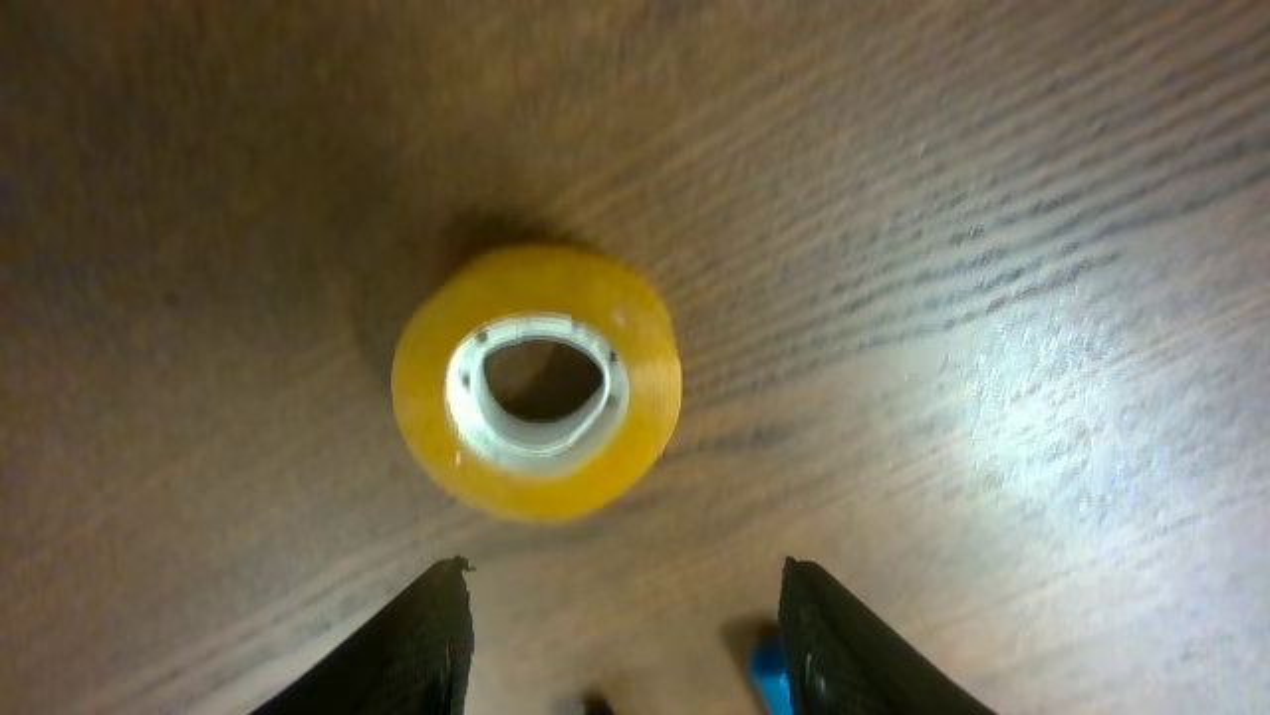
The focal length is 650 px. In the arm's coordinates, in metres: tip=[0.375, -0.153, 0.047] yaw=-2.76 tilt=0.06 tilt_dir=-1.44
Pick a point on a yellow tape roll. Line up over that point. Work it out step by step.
Yellow tape roll: pixel (530, 469)
Spot straight below the gripper: (626, 460)
Gap right in the image: about -0.020 m
Gap up in the image: about -0.003 m
Image right, in the arm's axes = (cos(yaw), sin(yaw)) = (cos(-2.76), sin(-2.76)) = (-0.928, -0.372)
Image up, in the arm's axes = (-sin(yaw), cos(yaw)) = (0.372, -0.928)
Move = gap right * image right + gap up * image up = -0.020 * (-0.928, -0.372) + (-0.003) * (0.372, -0.928) = (0.017, 0.010) m
New position = tip + move = (0.375, -0.153) + (0.017, 0.010) = (0.392, -0.143) m
Distance to move = sqrt(0.017^2 + 0.010^2) = 0.01972 m
Lined up before moving (within 0.02 m)? 0.01972 < 0.02, so yes
